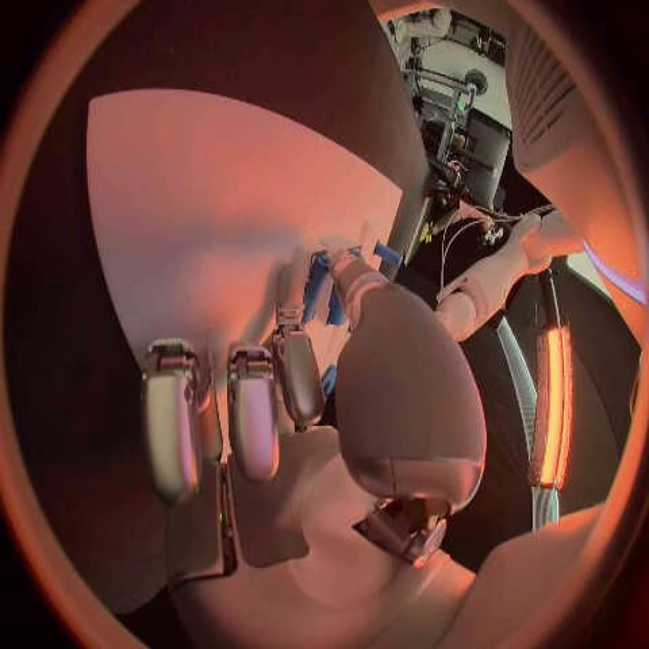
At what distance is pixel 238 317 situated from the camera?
0.346 ft

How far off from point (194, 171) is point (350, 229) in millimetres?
157

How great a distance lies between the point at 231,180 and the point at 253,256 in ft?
0.12

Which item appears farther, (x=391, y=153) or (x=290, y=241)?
(x=391, y=153)

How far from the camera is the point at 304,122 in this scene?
0.08 meters

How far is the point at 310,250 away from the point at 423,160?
468 mm

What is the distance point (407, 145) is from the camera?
0.23 meters

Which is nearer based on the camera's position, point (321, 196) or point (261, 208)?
point (261, 208)

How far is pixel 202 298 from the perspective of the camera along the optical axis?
0.08 metres

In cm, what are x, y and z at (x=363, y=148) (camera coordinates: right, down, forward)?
(3.9, -13.0, 13.8)

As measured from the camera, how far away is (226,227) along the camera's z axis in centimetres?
7.6

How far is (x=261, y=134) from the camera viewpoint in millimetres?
67

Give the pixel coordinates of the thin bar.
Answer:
(319, 287)

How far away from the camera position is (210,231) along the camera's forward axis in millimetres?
70

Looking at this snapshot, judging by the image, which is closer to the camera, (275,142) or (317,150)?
(275,142)

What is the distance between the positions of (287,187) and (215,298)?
65 mm

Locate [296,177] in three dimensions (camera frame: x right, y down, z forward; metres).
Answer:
(-0.015, -0.071, 0.098)

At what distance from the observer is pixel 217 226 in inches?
2.82
